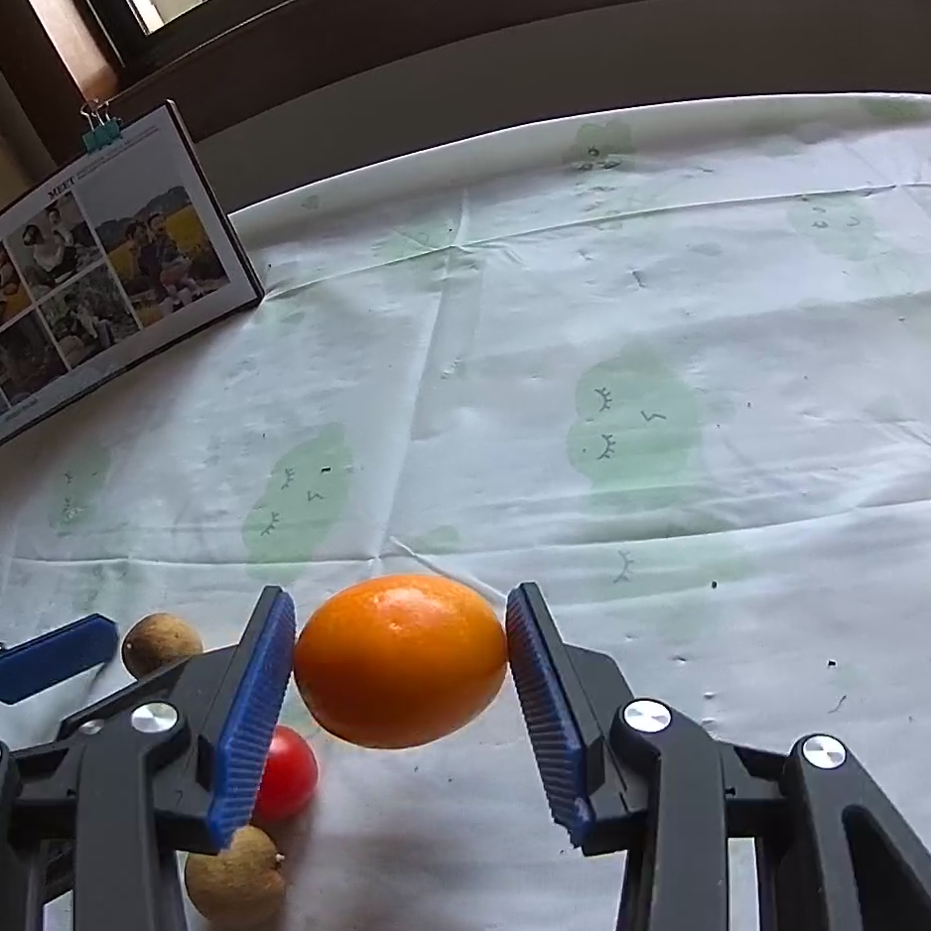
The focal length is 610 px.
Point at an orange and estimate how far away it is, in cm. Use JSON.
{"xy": [402, 661], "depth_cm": 10.6}
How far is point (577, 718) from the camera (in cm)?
7.7
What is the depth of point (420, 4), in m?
0.528
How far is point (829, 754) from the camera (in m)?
0.060
